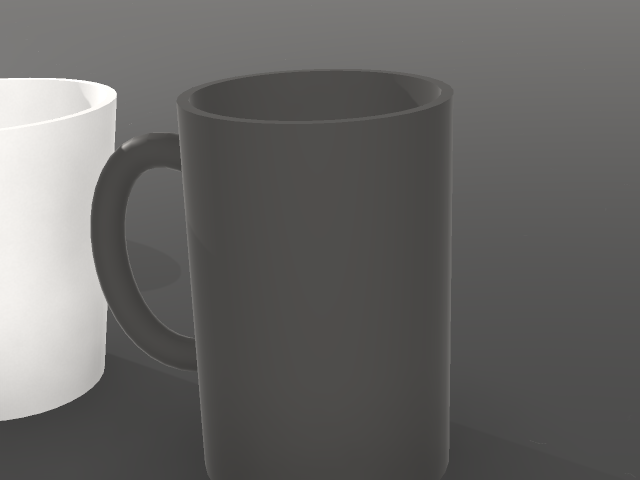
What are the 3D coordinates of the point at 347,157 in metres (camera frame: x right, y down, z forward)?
(0.006, -0.018, 0.228)

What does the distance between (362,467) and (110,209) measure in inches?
3.98

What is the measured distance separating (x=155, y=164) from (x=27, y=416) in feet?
0.316

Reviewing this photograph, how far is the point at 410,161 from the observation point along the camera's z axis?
23.5 cm

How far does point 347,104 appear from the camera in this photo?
28.9 centimetres

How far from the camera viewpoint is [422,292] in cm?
24.9

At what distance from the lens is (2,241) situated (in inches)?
11.35

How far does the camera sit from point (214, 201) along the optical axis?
241 millimetres

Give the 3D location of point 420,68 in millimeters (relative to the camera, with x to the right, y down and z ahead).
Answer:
(86, -147, 875)

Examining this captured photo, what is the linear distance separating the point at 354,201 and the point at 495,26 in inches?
36.23

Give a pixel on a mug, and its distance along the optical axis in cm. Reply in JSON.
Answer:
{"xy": [304, 270], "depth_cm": 23.6}

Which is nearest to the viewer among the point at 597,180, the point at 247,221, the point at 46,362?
the point at 247,221

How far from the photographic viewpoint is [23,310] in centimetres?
30.0

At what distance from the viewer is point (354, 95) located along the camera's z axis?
28.7 cm

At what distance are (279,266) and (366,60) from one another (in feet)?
2.323

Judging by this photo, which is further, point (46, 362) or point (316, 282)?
point (46, 362)

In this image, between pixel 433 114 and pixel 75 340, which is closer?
pixel 433 114

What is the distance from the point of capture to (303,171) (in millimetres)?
228
